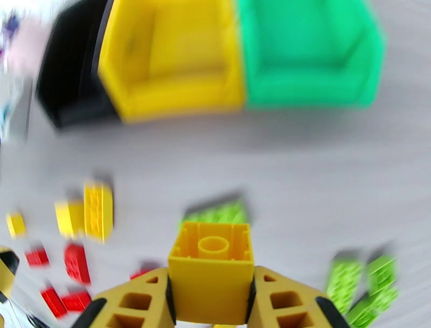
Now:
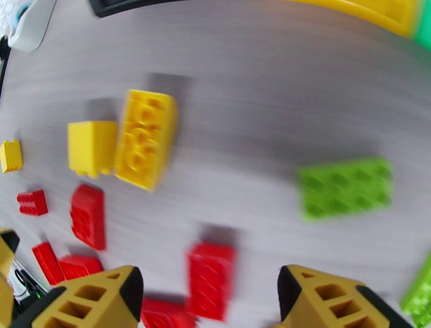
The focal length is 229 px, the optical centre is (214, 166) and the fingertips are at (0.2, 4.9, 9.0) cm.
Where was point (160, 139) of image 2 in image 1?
[105, 208]
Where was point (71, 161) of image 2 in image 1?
[60, 228]
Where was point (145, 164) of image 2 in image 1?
[99, 225]
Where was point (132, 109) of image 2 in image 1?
[88, 193]
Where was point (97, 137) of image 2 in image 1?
[72, 212]
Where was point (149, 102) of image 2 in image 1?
[96, 189]
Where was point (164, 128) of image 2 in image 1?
[106, 202]
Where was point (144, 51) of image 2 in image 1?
[89, 157]
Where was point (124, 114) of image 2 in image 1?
[84, 196]
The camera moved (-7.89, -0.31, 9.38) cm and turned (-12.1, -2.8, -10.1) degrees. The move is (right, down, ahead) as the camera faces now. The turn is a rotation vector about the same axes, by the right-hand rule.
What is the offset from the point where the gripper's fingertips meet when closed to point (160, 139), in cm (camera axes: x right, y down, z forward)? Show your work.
Same point in image 1: (105, 208)
Lens distortion: too large to triangulate
Depth by eye ≈ 14.2 cm
Right of the camera = (x - centre x) · depth / focal length = (160 - 214) · 14.2 / 229 = -3.3 cm
Down from the camera = (y - centre y) · depth / focal length = (139 - 166) · 14.2 / 229 = -1.7 cm
Offset = (right, down, depth) - fingertips = (-3.3, -1.7, 14.2) - (0.2, 4.9, 9.0) = (-3.5, -6.6, 5.2) cm
Between the fingers? no
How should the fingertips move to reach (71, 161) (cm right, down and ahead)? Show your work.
Same point in image 1: (60, 228)
Lens distortion: too large to triangulate
Depth by eye ≈ 15.6 cm
Right of the camera ≈ -11.5 cm
Down from the camera ≈ -0.4 cm
Offset = (right, down, depth) - fingertips = (-11.5, -0.4, 15.6) - (0.2, 4.9, 9.0) = (-11.7, -5.3, 6.6) cm
Between the fingers? no
